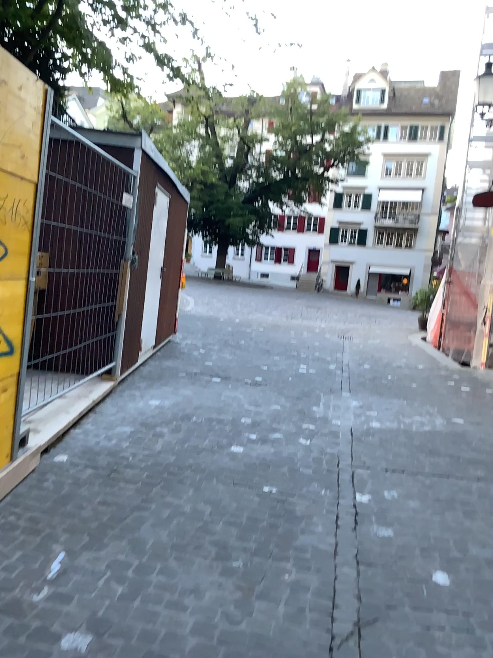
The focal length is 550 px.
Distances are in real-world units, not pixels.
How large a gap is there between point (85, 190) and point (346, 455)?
2.68 meters

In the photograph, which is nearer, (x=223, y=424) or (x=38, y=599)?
(x=38, y=599)

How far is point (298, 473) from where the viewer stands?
364 cm

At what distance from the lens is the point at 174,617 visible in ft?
6.79

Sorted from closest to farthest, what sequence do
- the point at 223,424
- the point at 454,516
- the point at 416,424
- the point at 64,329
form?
the point at 454,516 → the point at 64,329 → the point at 223,424 → the point at 416,424

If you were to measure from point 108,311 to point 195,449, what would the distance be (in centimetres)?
158

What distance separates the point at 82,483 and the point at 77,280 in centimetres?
149

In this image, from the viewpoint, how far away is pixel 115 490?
307 cm

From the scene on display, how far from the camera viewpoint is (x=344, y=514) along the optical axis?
3.11 m

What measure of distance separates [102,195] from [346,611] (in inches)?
129

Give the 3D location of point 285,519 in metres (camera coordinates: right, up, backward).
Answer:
(0.21, -1.07, -2.96)

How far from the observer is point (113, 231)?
4.59 m

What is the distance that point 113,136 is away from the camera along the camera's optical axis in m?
4.37

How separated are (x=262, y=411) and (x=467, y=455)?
1.74 metres

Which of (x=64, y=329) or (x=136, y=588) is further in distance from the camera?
(x=64, y=329)

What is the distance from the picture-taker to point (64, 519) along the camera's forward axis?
2.67 m

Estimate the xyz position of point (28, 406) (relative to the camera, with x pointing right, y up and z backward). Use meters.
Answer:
(-1.26, -0.49, -3.16)

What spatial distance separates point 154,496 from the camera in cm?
308

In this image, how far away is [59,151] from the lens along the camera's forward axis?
3.28 meters

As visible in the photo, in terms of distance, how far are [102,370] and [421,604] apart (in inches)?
128

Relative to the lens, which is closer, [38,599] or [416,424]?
[38,599]

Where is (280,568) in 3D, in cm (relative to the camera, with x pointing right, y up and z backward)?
(16, -112, -248)

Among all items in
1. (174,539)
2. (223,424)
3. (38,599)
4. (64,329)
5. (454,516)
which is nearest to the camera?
(38,599)
